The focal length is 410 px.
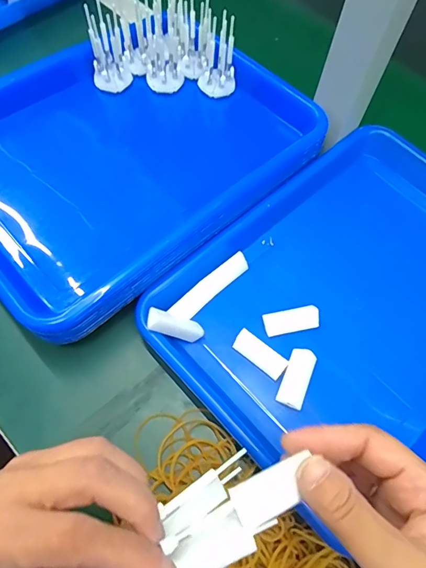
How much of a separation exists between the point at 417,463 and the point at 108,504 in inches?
5.68

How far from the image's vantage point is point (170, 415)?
1.058 feet

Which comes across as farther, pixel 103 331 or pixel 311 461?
pixel 103 331

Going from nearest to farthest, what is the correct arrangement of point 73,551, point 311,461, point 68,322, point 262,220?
1. point 73,551
2. point 311,461
3. point 68,322
4. point 262,220

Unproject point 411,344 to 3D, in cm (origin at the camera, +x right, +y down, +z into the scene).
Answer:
(17.9, 5.4, 36.7)

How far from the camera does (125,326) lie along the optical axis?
1.152ft

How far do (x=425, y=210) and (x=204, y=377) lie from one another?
28.3 cm

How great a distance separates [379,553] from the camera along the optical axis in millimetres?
169

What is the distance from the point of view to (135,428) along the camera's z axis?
317 millimetres

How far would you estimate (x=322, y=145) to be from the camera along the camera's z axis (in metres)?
0.41

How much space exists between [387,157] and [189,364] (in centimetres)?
29.5

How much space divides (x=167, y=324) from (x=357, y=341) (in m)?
0.18

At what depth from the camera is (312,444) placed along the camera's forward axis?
0.677ft

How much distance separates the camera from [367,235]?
415 mm

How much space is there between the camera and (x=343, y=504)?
0.18 m

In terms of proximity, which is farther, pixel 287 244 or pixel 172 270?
pixel 287 244

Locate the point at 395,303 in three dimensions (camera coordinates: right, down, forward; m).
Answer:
(0.175, 0.018, 0.390)

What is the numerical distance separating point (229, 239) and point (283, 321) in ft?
0.29

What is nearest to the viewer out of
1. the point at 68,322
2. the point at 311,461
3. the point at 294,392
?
the point at 311,461

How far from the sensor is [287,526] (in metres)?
0.28

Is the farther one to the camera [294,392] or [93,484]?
[294,392]

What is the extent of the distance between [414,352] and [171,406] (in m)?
0.22

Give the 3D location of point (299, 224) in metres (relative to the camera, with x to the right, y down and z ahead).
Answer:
(0.086, -0.059, 0.406)
